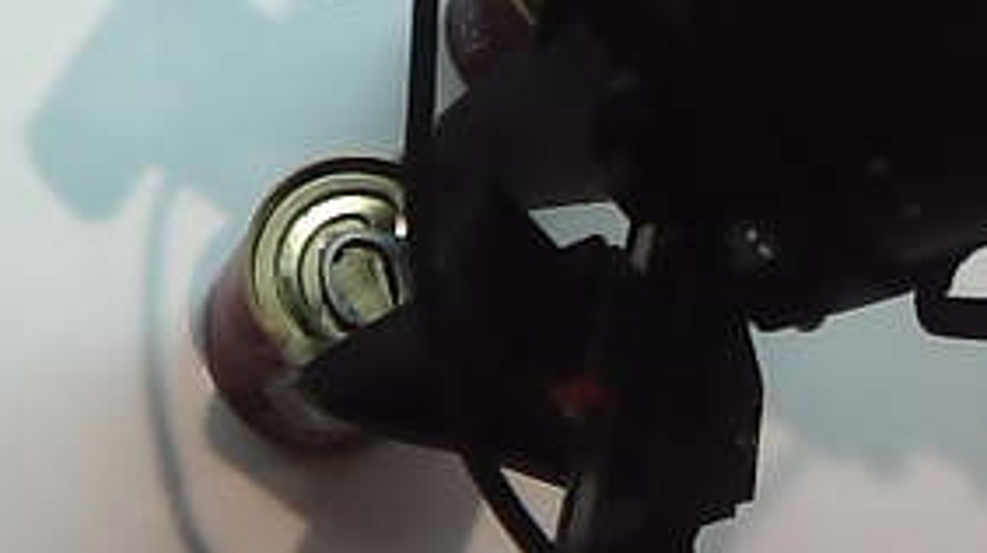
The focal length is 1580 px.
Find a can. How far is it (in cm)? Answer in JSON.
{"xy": [316, 271], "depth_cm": 31.5}
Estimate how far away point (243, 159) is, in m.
0.365
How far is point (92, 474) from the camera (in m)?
0.317
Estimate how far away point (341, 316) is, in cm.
31.1
